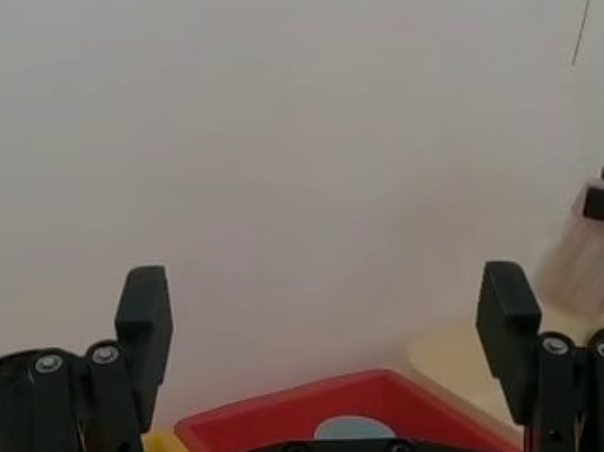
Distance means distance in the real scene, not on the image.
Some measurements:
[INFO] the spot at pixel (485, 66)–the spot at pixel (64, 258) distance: 0.391 m.
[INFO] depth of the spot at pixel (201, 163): 0.501 m.
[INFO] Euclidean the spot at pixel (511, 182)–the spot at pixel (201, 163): 0.338 m.
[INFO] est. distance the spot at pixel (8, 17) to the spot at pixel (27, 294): 0.162 m.
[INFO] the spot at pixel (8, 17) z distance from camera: 0.416 m.
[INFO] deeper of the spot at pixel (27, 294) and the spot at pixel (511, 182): The spot at pixel (511, 182).
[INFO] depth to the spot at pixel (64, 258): 0.455 m.
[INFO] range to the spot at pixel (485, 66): 0.638 m.
